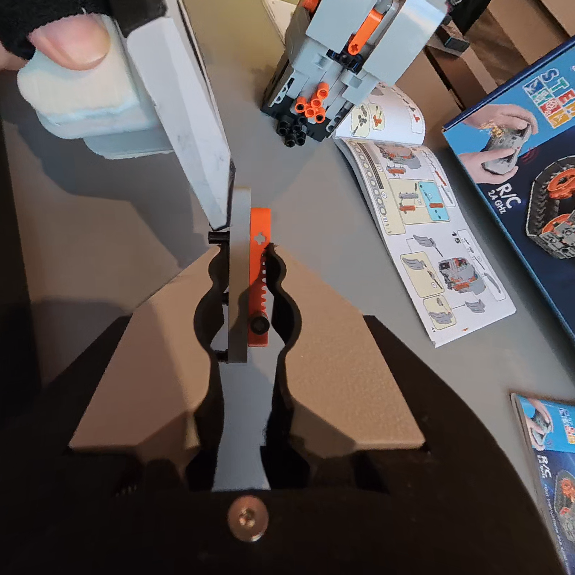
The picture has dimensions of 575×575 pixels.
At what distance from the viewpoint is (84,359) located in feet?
0.26

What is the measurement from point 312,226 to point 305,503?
0.20m

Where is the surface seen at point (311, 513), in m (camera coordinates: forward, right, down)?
(0.052, 0.003, 0.033)

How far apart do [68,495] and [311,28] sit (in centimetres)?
23.3

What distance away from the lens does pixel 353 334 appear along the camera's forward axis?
9.1 centimetres

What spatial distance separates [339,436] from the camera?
0.221 ft

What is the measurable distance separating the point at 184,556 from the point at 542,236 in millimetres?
368

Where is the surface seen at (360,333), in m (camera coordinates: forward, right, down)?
(0.092, 0.018, 0.012)

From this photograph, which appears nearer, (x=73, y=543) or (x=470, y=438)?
(x=73, y=543)

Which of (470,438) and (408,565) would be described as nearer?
(408,565)

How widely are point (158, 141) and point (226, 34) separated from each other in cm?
20.8

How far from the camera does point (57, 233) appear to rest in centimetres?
15.1

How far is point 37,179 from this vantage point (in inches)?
6.12

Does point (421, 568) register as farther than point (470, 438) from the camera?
No

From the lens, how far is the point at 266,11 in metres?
0.33

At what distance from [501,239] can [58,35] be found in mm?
398

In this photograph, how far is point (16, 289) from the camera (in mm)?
123

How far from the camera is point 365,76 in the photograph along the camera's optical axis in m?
0.22

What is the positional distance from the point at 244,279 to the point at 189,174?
1.73 inches

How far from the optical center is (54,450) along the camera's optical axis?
0.06 m

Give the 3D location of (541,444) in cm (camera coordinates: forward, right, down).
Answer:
(26.4, 17.4, 10.9)
